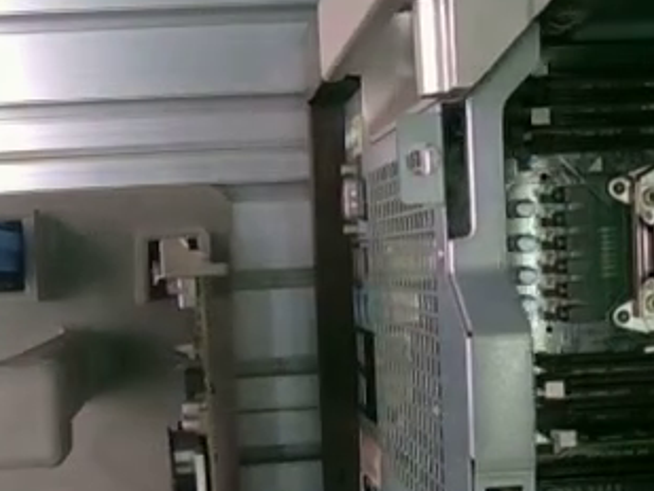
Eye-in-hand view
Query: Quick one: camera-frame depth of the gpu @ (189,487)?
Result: It's roughly 289 mm from the lens.
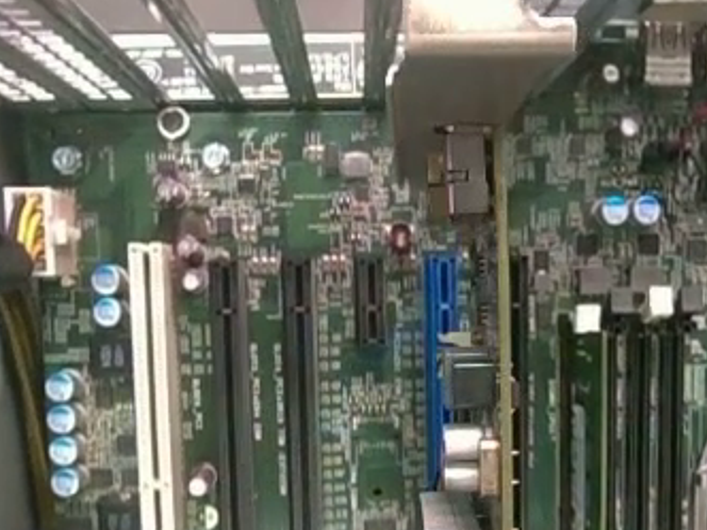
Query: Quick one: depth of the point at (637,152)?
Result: It's roughly 247 mm from the lens.
